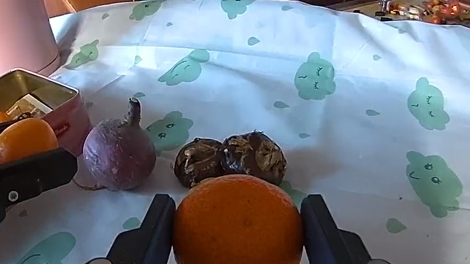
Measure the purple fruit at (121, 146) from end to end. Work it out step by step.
Actual span ≈ 4.8 cm
Edge pixels: (102, 121), (146, 178)
Span in the image = √((146 − 102)² + (178 − 121)²) = 72 px
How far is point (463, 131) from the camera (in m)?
0.255
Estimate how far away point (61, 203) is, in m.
0.212
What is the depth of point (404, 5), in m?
1.775
